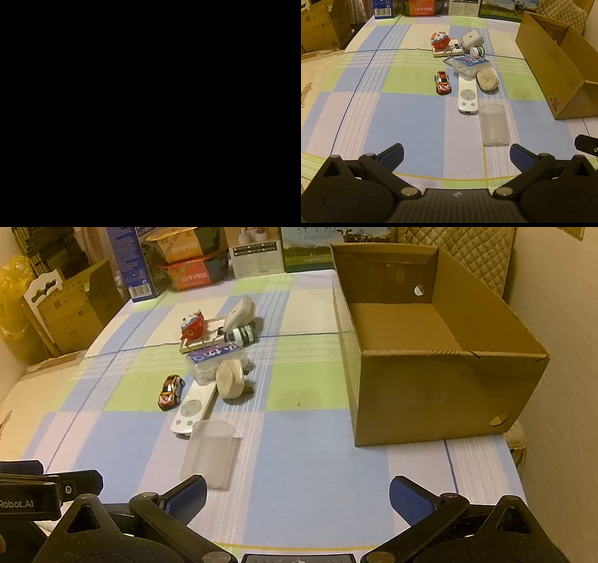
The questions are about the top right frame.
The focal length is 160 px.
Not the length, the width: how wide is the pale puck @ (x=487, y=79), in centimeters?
4.7

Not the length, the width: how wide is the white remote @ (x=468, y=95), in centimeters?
3.9

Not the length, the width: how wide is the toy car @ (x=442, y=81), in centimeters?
2.9

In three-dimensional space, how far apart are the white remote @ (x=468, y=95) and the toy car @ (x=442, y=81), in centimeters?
6.4

